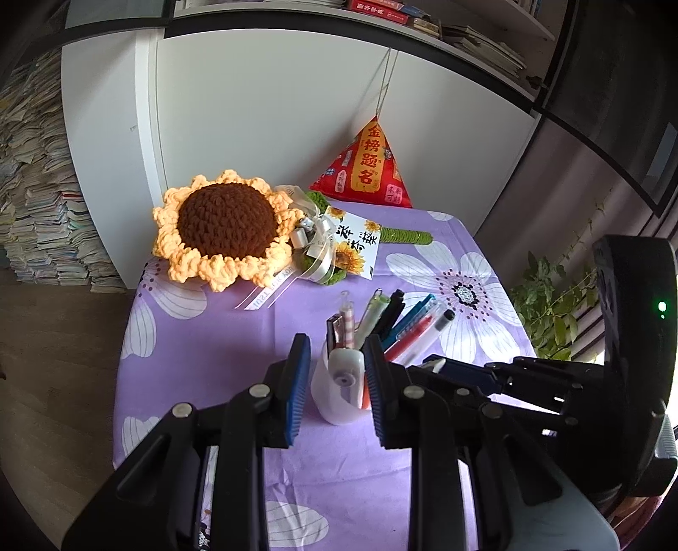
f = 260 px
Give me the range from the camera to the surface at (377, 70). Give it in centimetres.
~43.5 centimetres
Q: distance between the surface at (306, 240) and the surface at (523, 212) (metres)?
~0.824 metres
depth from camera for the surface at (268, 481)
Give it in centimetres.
~17.5 centimetres
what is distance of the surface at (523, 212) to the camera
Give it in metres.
~0.737 metres
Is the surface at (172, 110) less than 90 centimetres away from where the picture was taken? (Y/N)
Y
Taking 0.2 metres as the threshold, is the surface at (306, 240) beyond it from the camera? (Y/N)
Y
